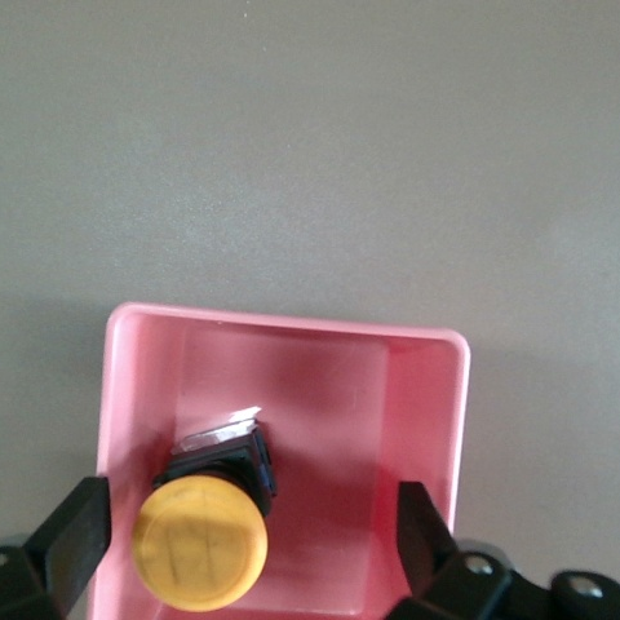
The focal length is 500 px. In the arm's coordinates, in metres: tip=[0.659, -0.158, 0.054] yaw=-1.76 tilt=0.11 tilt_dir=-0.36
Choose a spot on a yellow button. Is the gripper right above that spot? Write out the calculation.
Yellow button: pixel (200, 536)
Going straight down, the gripper lands at: (258, 493)
Error right in the image ≈ -0.016 m
Error up in the image ≈ -0.003 m
Image right, in the arm's axes = (cos(yaw), sin(yaw)) = (cos(-1.76), sin(-1.76)) = (-0.188, -0.982)
Image up, in the arm's axes = (-sin(yaw), cos(yaw)) = (0.982, -0.188)
Move = error right × image right + error up × image up = -0.016 × (-0.188, -0.982) + (-0.003) × (0.982, -0.188) = (0.000, 0.016) m
Target = tip + move = (0.659, -0.158) + (0.000, 0.016) = (0.659, -0.142) m
Distance to move = √(0.000² + 0.016²) = 0.016 m
Lined up (within 0.02 m)? 0.016 < 0.02, so yes
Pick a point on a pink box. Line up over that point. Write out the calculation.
Pink box: pixel (361, 401)
Going straight down, the gripper lands at: (258, 493)
Error right in the image ≈ 0.043 m
Error up in the image ≈ 0.019 m
Image right, in the arm's axes = (cos(yaw), sin(yaw)) = (cos(-1.76), sin(-1.76)) = (-0.188, -0.982)
Image up, in the arm's axes = (-sin(yaw), cos(yaw)) = (0.982, -0.188)
Move = error right × image right + error up × image up = 0.043 × (-0.188, -0.982) + 0.019 × (0.982, -0.188) = (0.011, -0.046) m
Target = tip + move = (0.659, -0.158) + (0.011, -0.046) = (0.670, -0.204) m
Distance to move = √(0.011² + (-0.046)²) = 0.047 m
Lined up already (within 0.02 m)? 0.047 ≥ 0.02, so no
